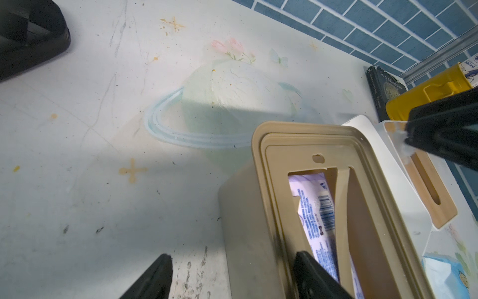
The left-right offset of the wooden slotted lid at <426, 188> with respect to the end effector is 314 millimetres to the right.
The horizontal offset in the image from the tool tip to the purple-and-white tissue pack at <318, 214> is 63 millimetres to the right.
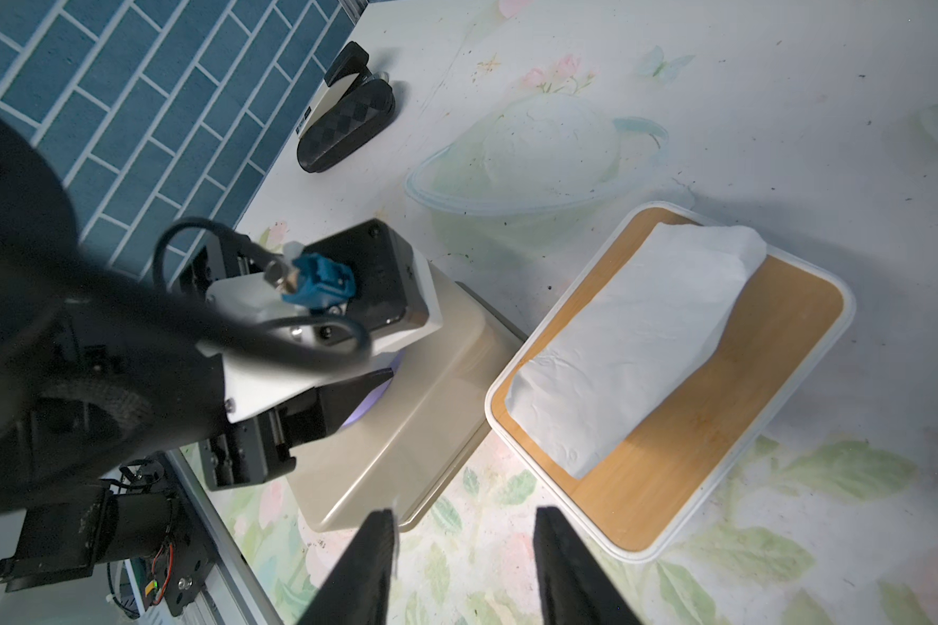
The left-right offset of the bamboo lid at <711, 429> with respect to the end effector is 134 millimetres to the right.
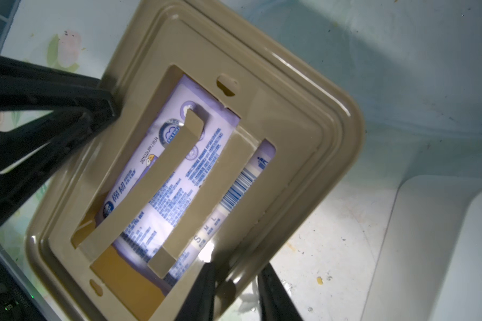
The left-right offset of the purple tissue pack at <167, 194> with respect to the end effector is 42 millimetres to the left.
